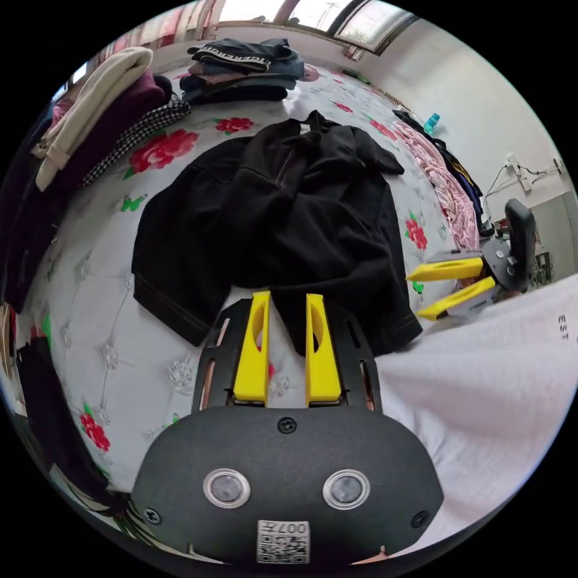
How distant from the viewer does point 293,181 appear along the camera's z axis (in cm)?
19.8

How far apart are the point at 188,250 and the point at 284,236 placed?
4.41 inches

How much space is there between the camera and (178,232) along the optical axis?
0.163 metres

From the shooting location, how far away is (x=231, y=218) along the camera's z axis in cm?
16.2

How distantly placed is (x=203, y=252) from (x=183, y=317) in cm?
7.7

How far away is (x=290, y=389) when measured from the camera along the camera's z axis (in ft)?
0.613

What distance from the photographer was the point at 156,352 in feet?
0.506

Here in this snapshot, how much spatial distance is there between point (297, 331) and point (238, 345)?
0.381ft

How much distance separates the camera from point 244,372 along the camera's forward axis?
6.8 centimetres

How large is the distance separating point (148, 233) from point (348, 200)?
11.24 inches

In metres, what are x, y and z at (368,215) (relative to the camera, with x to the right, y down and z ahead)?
(0.126, -0.129, 0.246)

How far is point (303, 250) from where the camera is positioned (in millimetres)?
178

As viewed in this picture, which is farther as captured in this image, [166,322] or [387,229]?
[387,229]

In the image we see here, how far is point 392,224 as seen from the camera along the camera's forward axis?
257mm

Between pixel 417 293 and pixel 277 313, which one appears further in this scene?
pixel 417 293

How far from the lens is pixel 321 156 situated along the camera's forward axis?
219mm

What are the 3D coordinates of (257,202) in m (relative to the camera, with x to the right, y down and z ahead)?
(-0.037, -0.097, 0.163)

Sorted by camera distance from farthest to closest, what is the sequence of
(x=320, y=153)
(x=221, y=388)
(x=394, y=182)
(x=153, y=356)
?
(x=394, y=182), (x=320, y=153), (x=153, y=356), (x=221, y=388)

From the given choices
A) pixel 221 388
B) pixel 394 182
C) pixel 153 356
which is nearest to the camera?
pixel 221 388

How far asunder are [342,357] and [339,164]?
0.910ft

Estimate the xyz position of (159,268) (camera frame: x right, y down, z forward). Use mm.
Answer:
(-149, -29, 154)

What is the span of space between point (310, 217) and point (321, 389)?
17.4cm

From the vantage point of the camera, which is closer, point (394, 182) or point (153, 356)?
point (153, 356)
